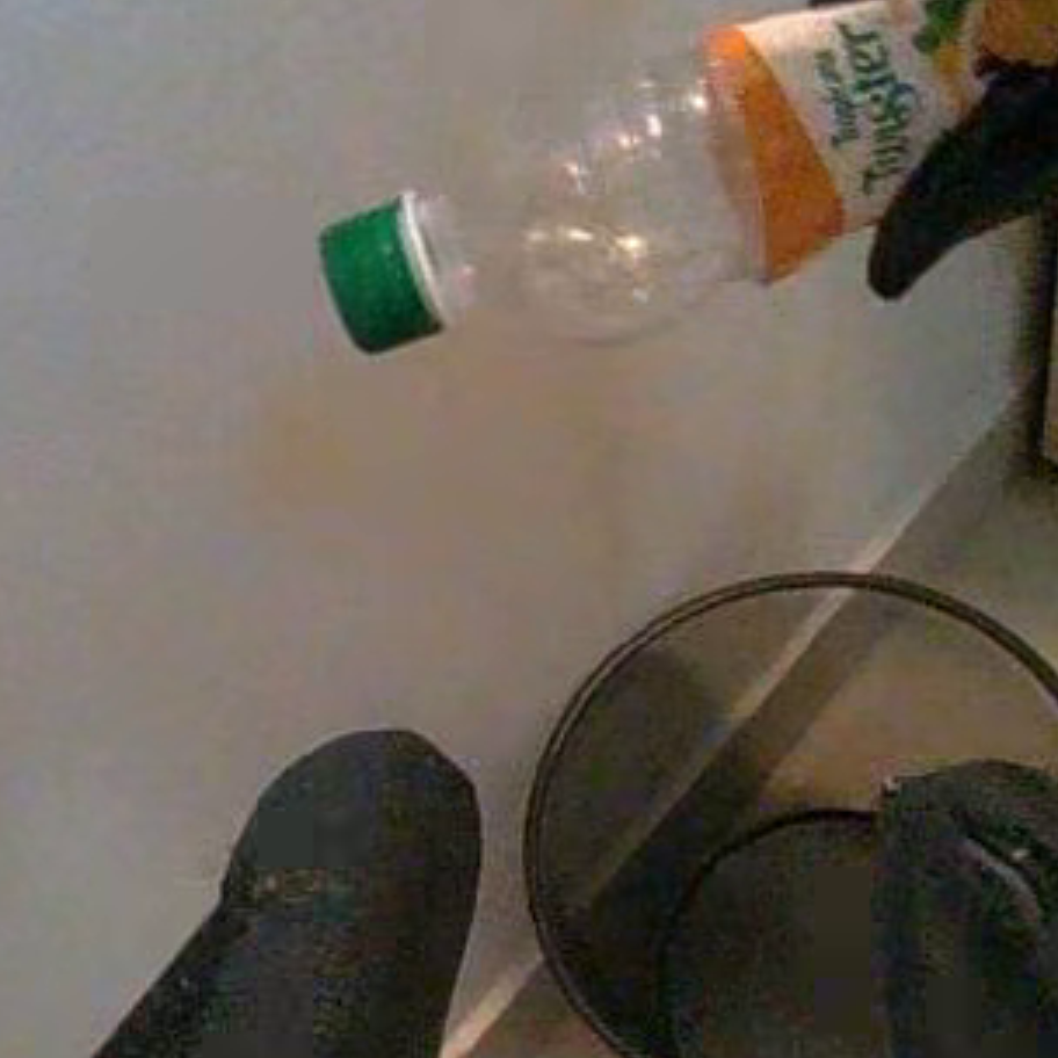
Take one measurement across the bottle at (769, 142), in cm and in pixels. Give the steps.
Real span ≈ 16.2 cm
Opposite edges: (362, 350), (1038, 6)
Apparent span = √((1038 - 362)² + (350 - 6)²) = 758 px
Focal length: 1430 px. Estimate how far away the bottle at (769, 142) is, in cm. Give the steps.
Distance from the camera = focal length × real span / apparent span = 1430 × 16.2 / 758 = 30.6 cm
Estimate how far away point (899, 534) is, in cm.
87.2
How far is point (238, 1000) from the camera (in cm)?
6.9
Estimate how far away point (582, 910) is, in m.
0.756
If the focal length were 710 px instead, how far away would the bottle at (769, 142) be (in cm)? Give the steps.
Distance from the camera = focal length × real span / apparent span = 710 × 16.2 / 758 = 15.2 cm
